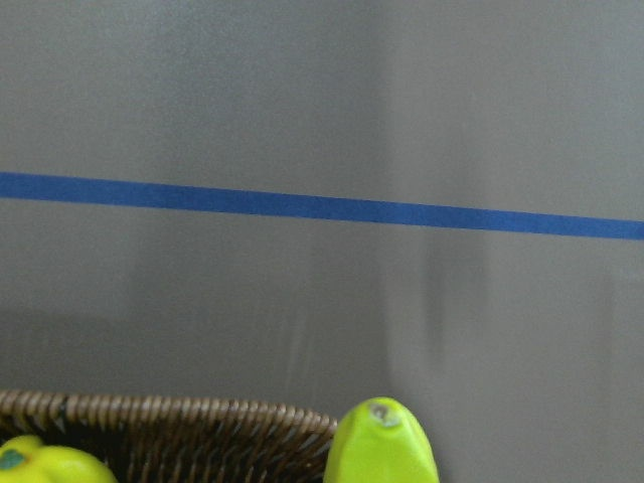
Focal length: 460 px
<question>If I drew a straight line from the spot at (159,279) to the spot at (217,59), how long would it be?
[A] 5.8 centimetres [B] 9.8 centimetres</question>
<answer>B</answer>
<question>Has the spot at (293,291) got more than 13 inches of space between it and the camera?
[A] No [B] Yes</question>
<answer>A</answer>
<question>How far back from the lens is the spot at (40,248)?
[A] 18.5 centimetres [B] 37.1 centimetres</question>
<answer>A</answer>
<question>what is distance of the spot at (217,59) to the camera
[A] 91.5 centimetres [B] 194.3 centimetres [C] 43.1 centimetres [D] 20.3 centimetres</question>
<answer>D</answer>
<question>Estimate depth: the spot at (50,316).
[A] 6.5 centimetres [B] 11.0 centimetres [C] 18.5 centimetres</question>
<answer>C</answer>
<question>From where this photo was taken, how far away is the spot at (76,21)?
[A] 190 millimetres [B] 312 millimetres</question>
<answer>A</answer>
